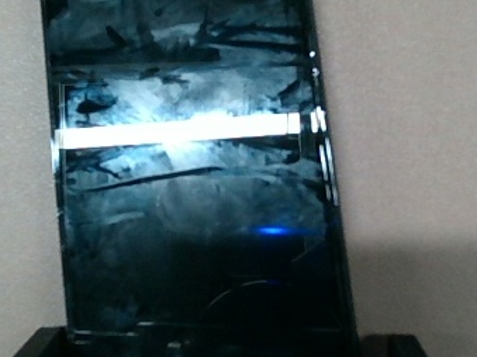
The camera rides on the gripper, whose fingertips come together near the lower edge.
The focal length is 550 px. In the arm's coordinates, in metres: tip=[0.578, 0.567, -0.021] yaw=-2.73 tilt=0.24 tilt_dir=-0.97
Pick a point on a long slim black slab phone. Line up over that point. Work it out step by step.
Long slim black slab phone: at (213, 321)
Spot straight below the gripper: (232, 344)
Error right in the picture ≈ -0.001 m
Error up in the picture ≈ 0.013 m
Picture right, in the arm's axes = (cos(yaw), sin(yaw)) = (cos(-2.73), sin(-2.73)) = (-0.916, -0.400)
Picture up, in the arm's axes = (-sin(yaw), cos(yaw)) = (0.400, -0.916)
Move = error right × picture right + error up × picture up = -0.001 × (-0.916, -0.400) + 0.013 × (0.400, -0.916) = (0.006, -0.012) m
Target = tip + move = (0.578, 0.567) + (0.006, -0.012) = (0.584, 0.555) m
Length of the move = √(0.006² + (-0.012)²) = 0.013 m
Lined up before the move (within 0.02 m)? 0.013 < 0.02, so yes
